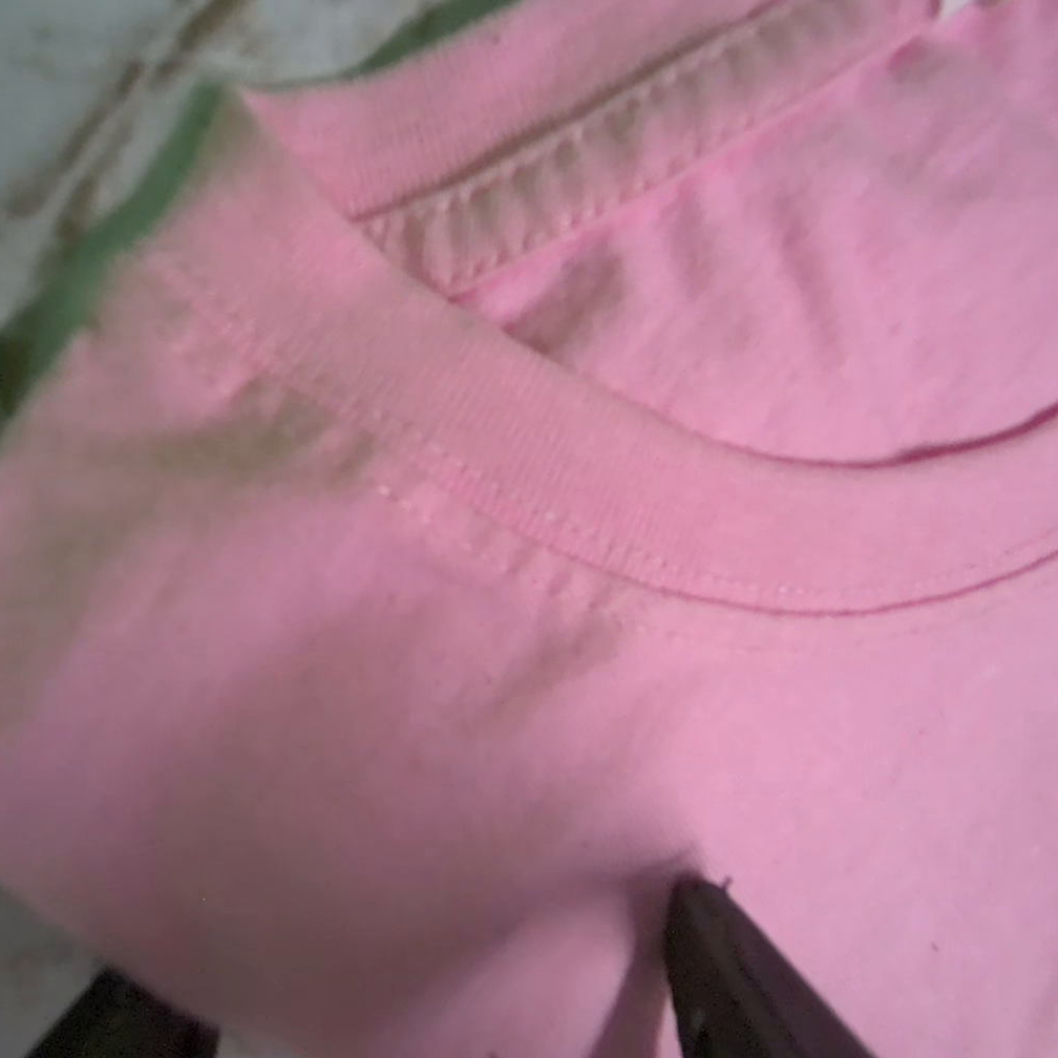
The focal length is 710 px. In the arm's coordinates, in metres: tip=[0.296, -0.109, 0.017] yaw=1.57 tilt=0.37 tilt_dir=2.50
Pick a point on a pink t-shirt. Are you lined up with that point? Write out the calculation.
Pink t-shirt: pixel (748, 427)
Spot straight below the gripper: (448, 913)
Offset right in the picture ≈ 0.039 m
Offset up in the picture ≈ 0.060 m
Picture right, in the arm's axes = (cos(yaw), sin(yaw)) = (cos(1.57), sin(1.57)) = (0.001, 1.000)
Picture up, in the arm's axes = (-sin(yaw), cos(yaw)) = (-1.000, 0.001)
Move = offset right × picture right + offset up × picture up = 0.039 × (0.001, 1.000) + 0.060 × (-1.000, 0.001) = (-0.060, 0.039) m
Target = tip + move = (0.296, -0.109) + (-0.060, 0.039) = (0.236, -0.070) m
Length of the move = √((-0.060)² + 0.039²) = 0.072 m
Lined up (within 0.02 m)? 0.072 ≥ 0.02, so no
